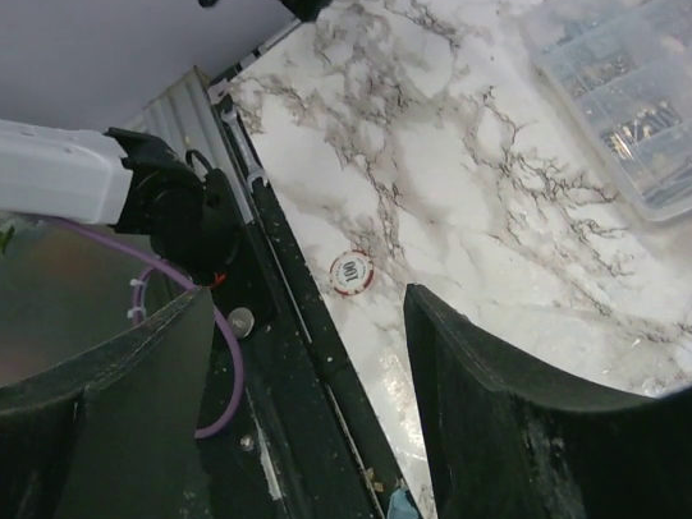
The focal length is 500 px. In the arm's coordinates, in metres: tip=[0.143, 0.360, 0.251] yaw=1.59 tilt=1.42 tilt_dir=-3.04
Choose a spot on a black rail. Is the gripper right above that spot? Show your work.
Black rail: at (299, 344)
Where the gripper would land: (477, 420)
Gap right in the picture: about -0.137 m
Gap up in the picture: about 0.072 m
Picture right, in the arm's axes = (cos(yaw), sin(yaw)) = (cos(1.59), sin(1.59)) = (-0.019, 1.000)
Picture up, in the arm's axes = (-sin(yaw), cos(yaw)) = (-1.000, -0.019)
Move = gap right * picture right + gap up * picture up = -0.137 * (-0.019, 1.000) + 0.072 * (-1.000, -0.019) = (-0.069, -0.138) m
Goal = tip + move = (0.143, 0.360) + (-0.069, -0.138) = (0.074, 0.222) m
Length of the move = sqrt((-0.069)^2 + (-0.138)^2) = 0.154 m
Lined up (within 0.02 m)? 0.154 >= 0.02, so no
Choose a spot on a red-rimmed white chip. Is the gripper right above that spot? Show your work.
Red-rimmed white chip: at (349, 271)
Where the gripper would land: (477, 420)
Gap right in the picture: about -0.087 m
Gap up in the picture: about 0.126 m
Picture right, in the arm's axes = (cos(yaw), sin(yaw)) = (cos(1.59), sin(1.59)) = (-0.019, 1.000)
Picture up, in the arm's axes = (-sin(yaw), cos(yaw)) = (-1.000, -0.019)
Move = gap right * picture right + gap up * picture up = -0.087 * (-0.019, 1.000) + 0.126 * (-1.000, -0.019) = (-0.124, -0.089) m
Goal = tip + move = (0.143, 0.360) + (-0.124, -0.089) = (0.019, 0.271) m
Length of the move = sqrt((-0.124)^2 + (-0.089)^2) = 0.153 m
Lined up (within 0.02 m)? 0.153 >= 0.02, so no
